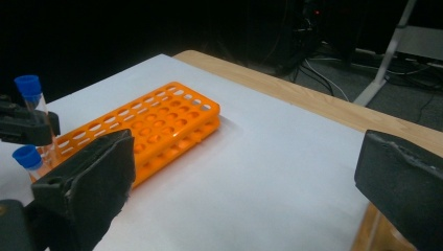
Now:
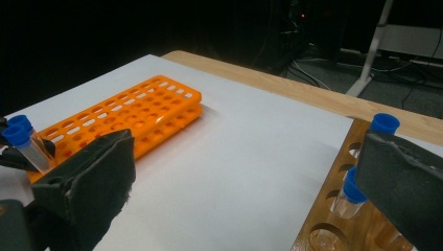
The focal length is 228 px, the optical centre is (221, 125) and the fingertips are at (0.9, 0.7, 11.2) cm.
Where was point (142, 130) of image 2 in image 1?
[158, 145]
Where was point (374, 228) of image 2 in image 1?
out of view
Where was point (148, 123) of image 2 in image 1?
[165, 138]
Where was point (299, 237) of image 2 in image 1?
out of view
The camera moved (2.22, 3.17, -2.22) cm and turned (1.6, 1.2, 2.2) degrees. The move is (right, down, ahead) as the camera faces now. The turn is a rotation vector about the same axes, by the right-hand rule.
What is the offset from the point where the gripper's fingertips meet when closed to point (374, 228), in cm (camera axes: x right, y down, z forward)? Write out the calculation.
Same point in image 1: out of view, so can't triangulate
Estimated depth: about 14.3 cm
Right of the camera: about 9.7 cm
Down from the camera: about 6.6 cm
From the fingertips = (right, down, depth) - fingertips = (9.7, 6.6, 14.3) - (0.9, 0.7, 11.2) = (8.8, 5.9, 3.1) cm
If I closed now, would that point be between the fingertips? no
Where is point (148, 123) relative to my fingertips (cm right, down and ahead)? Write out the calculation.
Same point in image 1: (165, 138)
Lens distortion: small
Corrected for the turn = (165, 138) rotated by (-1.6, -1.2, -2.2) degrees = (160, 147)
Parallax in y = 147 - 123 = 24 px
Pixels from centre = 147 - 125 = 22 px
Depth = (focal length * move down - pixels from centre * move ahead) / parallax = (228 * 3.17 - 22 * (-2.22)) / 24 = (722.76 - (-48.84)) / 24 = 771.6 / 24 = 32.1 cm
Right of the camera = (x - centre x) * depth / focal length = (148 - 221) * 32.1 / 228 = -10.3 cm
Down from the camera = (y - centre y) * depth / focal length = (123 - 125) * 32.1 / 228 = -0.3 cm
From the fingertips = (right, down, depth) - fingertips = (-10.3, -0.3, 32.1) - (0.9, 0.7, 11.2) = (-11.2, -1.0, 20.9) cm
If I closed now, would that point be between the fingertips? no
